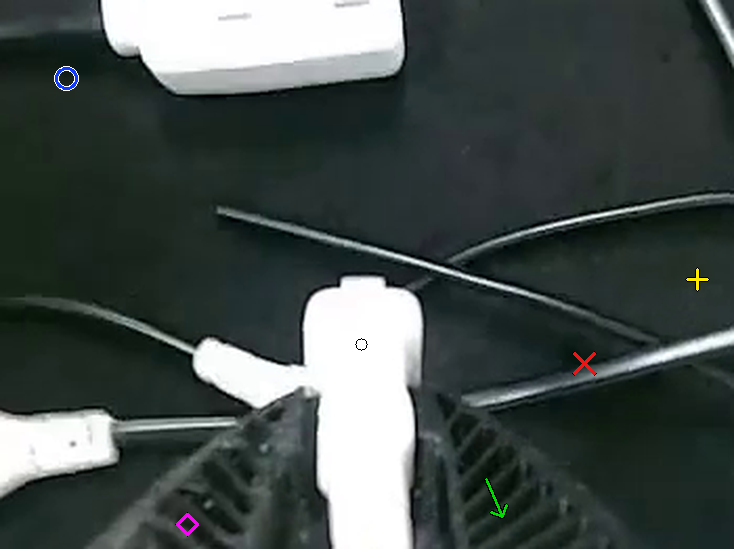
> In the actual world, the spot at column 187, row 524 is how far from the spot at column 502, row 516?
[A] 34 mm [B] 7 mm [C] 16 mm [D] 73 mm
A
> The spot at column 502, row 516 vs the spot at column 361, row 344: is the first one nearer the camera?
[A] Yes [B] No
A
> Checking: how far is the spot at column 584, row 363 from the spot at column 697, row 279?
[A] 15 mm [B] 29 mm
B
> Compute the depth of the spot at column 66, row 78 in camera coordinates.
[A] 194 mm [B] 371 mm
A
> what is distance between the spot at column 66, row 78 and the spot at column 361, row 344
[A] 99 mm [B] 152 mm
A
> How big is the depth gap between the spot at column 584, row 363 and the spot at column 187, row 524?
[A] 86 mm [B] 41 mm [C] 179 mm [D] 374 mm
A
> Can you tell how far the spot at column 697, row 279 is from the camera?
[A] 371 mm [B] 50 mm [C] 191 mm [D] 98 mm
C
